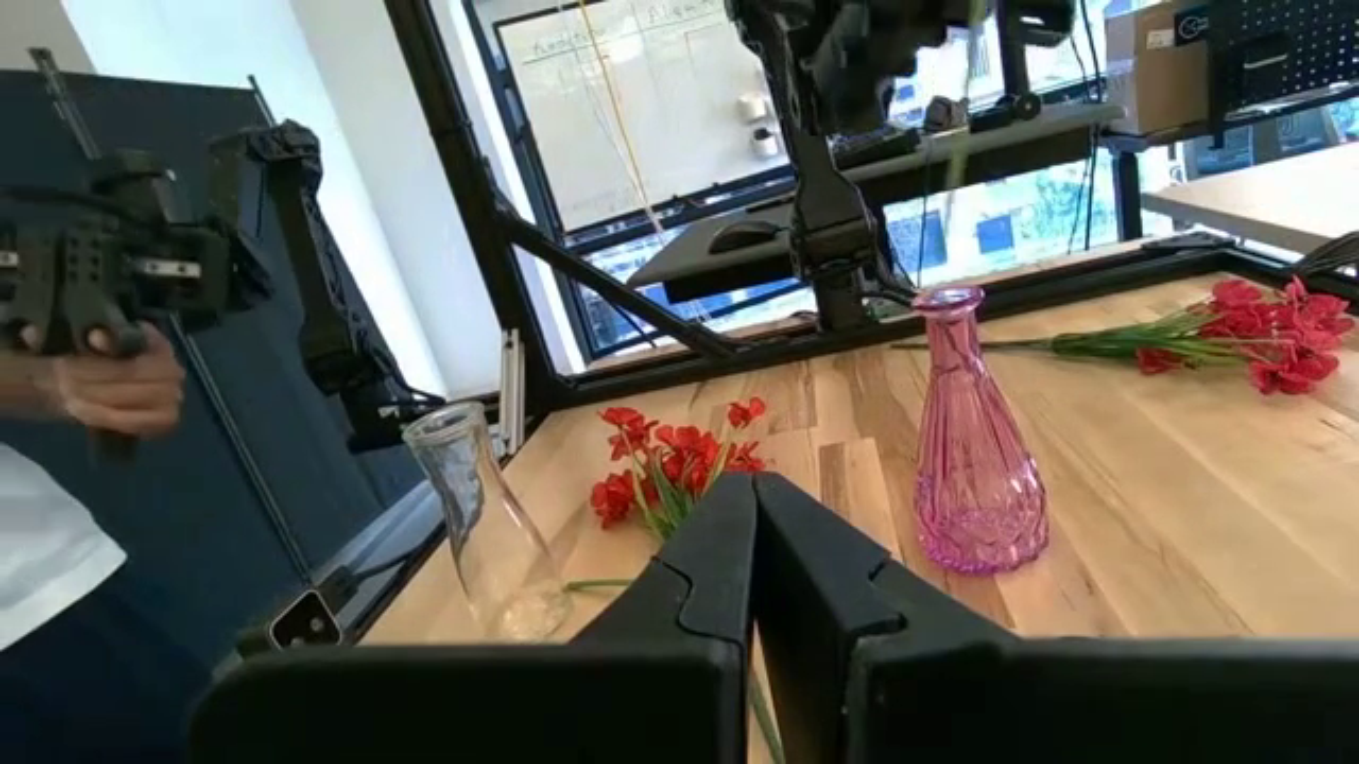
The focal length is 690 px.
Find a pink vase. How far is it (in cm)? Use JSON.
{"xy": [979, 487], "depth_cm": 36.5}
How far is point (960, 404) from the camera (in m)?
0.352
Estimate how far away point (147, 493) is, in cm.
185.9
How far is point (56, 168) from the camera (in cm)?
183.0
